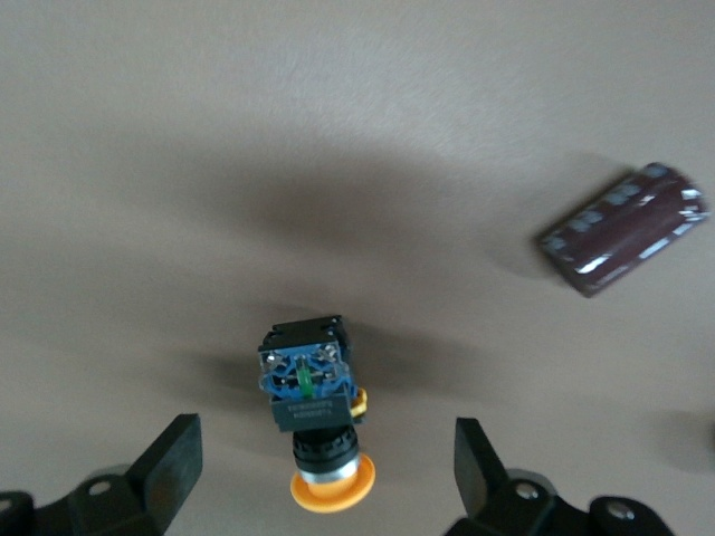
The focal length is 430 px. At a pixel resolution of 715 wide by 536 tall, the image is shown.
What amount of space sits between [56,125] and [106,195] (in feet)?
0.109

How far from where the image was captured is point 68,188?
18.3cm

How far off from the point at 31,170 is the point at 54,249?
34 mm

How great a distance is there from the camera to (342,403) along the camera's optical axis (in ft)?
0.582

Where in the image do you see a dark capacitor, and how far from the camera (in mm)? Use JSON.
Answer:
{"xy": [620, 229], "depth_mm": 161}

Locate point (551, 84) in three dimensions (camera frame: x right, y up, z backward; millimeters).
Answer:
(76, 74, -170)

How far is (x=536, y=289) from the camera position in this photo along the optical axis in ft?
0.633

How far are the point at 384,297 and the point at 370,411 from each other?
0.060 meters

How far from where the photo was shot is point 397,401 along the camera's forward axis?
21.0 centimetres

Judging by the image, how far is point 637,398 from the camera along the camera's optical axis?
0.208 metres

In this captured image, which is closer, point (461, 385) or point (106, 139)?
point (106, 139)

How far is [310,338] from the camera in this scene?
6.95 inches

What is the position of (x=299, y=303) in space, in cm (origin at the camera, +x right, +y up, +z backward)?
(-2.7, -1.5, -19.6)

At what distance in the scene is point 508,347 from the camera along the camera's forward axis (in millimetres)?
201

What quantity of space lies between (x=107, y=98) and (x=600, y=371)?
0.813ft

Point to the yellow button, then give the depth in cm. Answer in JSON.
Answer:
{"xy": [315, 418], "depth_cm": 17.9}

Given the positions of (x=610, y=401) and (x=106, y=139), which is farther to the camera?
(x=610, y=401)

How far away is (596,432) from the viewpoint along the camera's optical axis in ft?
0.699
